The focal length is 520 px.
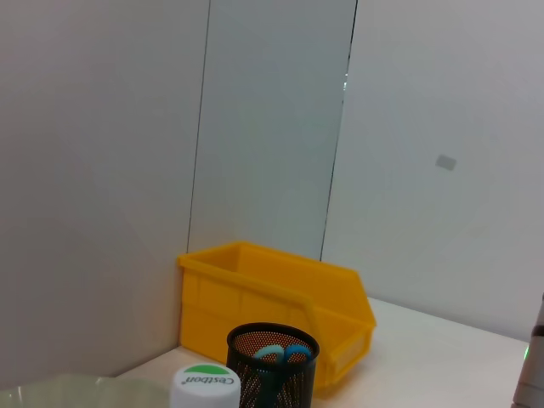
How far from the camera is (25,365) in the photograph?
18.67 inches

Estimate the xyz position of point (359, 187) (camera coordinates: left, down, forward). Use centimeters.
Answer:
(-17.1, -3.5, 94.7)

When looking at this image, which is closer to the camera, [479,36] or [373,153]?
[479,36]

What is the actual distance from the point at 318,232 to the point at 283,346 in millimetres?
491

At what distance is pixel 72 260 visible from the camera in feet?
1.634

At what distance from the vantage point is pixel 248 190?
0.740 meters

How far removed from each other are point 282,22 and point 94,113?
352 mm

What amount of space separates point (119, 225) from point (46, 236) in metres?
0.085

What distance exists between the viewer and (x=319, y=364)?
21.51 inches

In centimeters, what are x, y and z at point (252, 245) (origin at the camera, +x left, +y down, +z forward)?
(2.0, 5.5, 72.7)

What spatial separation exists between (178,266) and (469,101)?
0.542 metres

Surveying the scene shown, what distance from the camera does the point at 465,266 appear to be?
873mm

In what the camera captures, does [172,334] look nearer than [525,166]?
Yes

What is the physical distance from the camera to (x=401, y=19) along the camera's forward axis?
0.884 metres

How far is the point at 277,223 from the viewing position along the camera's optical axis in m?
0.832

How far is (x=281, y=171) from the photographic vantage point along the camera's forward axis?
2.657ft

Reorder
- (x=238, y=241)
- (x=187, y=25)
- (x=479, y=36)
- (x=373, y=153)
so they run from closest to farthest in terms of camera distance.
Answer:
1. (x=187, y=25)
2. (x=238, y=241)
3. (x=479, y=36)
4. (x=373, y=153)

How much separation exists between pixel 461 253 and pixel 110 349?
58.9 cm

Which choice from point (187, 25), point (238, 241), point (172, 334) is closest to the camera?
point (187, 25)

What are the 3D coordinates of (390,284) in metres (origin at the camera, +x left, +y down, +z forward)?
(-0.224, 0.141, 0.937)

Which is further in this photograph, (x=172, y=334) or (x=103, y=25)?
(x=172, y=334)

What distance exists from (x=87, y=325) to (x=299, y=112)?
0.464 metres

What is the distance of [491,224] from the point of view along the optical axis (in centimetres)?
84.6
